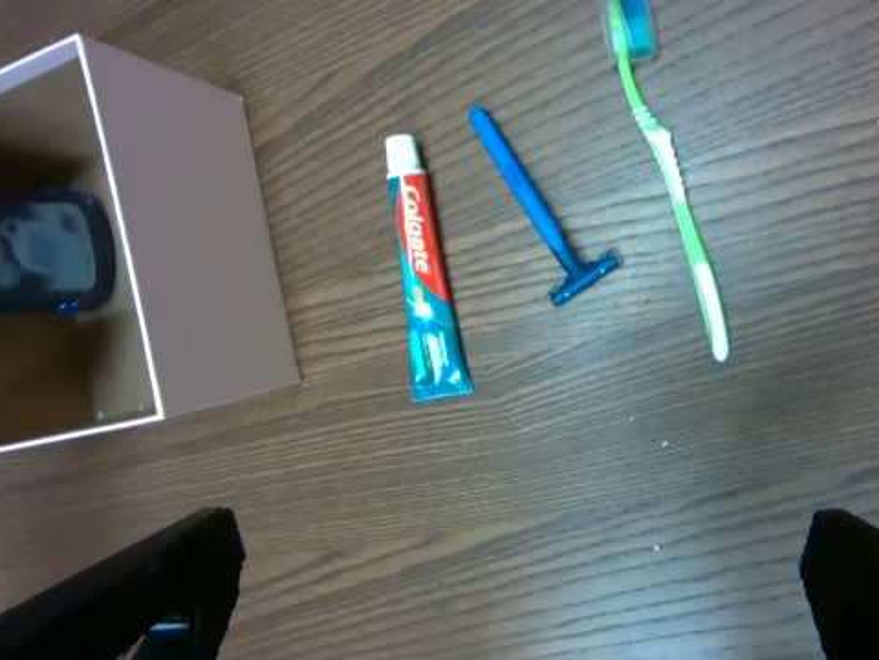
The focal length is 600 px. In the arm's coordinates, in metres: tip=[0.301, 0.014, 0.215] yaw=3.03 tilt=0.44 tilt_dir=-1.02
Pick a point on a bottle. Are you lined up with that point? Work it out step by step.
Bottle: at (24, 257)
Spot straight below the gripper: (637, 360)
Error right in the picture ≈ -0.358 m
Error up in the picture ≈ 0.053 m
Picture right, in the arm's axes = (cos(yaw), sin(yaw)) = (cos(3.03), sin(3.03)) = (-0.994, 0.111)
Picture up, in the arm's axes = (-sin(yaw), cos(yaw)) = (-0.111, -0.994)
Move = error right * picture right + error up * picture up = -0.358 * (-0.994, 0.111) + 0.053 * (-0.111, -0.994) = (0.350, -0.092) m
Goal = tip + move = (0.301, 0.014) + (0.350, -0.092) = (0.651, -0.078) m
Length of the move = sqrt(0.350^2 + (-0.092)^2) = 0.362 m
Lined up (within 0.02 m)? 0.362 >= 0.02, so no
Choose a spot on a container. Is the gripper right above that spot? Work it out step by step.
Container: at (207, 239)
Spot straight below the gripper: (637, 360)
Error right in the picture ≈ -0.227 m
Error up in the picture ≈ 0.063 m
Picture right, in the arm's axes = (cos(yaw), sin(yaw)) = (cos(3.03), sin(3.03)) = (-0.994, 0.111)
Picture up, in the arm's axes = (-sin(yaw), cos(yaw)) = (-0.111, -0.994)
Move = error right * picture right + error up * picture up = -0.227 * (-0.994, 0.111) + 0.063 * (-0.111, -0.994) = (0.219, -0.088) m
Goal = tip + move = (0.301, 0.014) + (0.219, -0.088) = (0.520, -0.074) m
Length of the move = sqrt(0.219^2 + (-0.088)^2) = 0.236 m
Lined up (within 0.02 m)? 0.236 >= 0.02, so no
